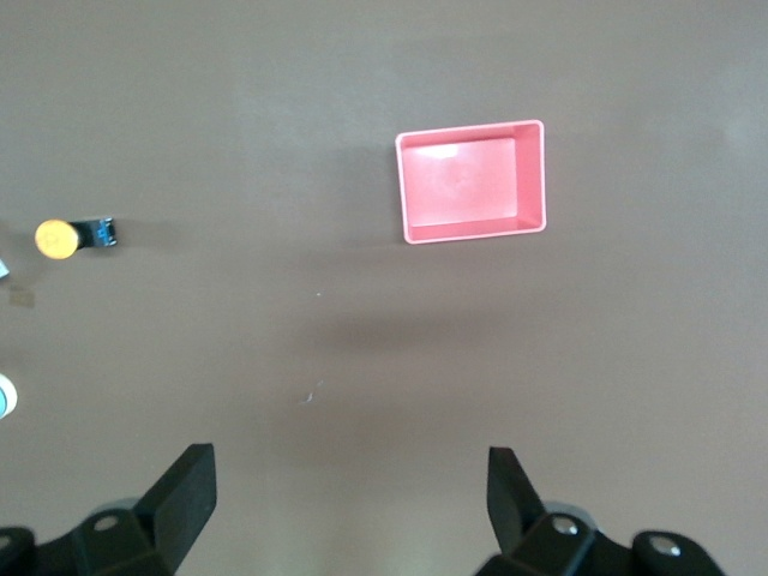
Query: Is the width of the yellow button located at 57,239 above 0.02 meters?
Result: Yes.
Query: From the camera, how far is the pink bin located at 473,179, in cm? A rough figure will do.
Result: Approx. 53 centimeters.
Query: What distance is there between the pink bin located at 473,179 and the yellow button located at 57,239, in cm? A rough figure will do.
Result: Approx. 44 centimeters.
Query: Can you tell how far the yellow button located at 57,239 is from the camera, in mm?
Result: Approx. 457 millimeters.
